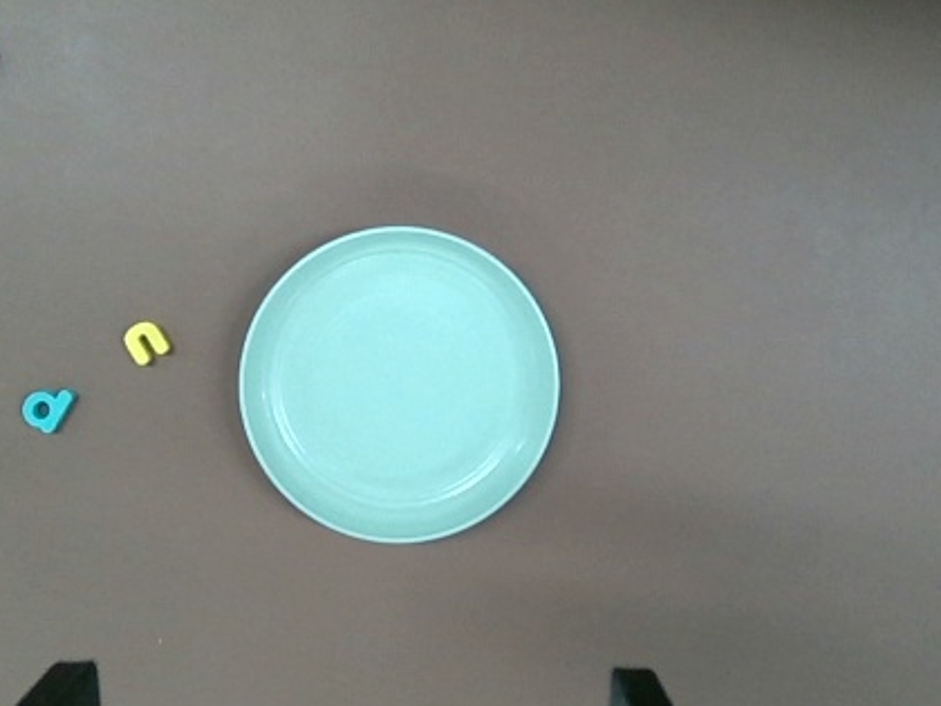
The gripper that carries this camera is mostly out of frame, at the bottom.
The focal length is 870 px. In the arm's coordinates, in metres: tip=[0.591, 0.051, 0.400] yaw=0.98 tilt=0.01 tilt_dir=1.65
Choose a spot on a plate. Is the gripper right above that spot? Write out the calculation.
Plate: pixel (397, 361)
Where the gripper would land: (391, 397)
Error right in the picture ≈ 0.005 m
Error up in the picture ≈ 0.024 m
Picture right, in the arm's axes = (cos(yaw), sin(yaw)) = (cos(0.98), sin(0.98)) = (0.557, 0.830)
Picture up, in the arm's axes = (-sin(yaw), cos(yaw)) = (-0.830, 0.557)
Move = error right × picture right + error up × picture up = 0.005 × (0.557, 0.830) + 0.024 × (-0.830, 0.557) = (-0.017, 0.018) m
Goal = tip + move = (0.591, 0.051) + (-0.017, 0.018) = (0.574, 0.069) m
Distance to move = √((-0.017)² + 0.018²) = 0.025 m
Lined up (within 0.02 m)? 0.025 ≥ 0.02, so no
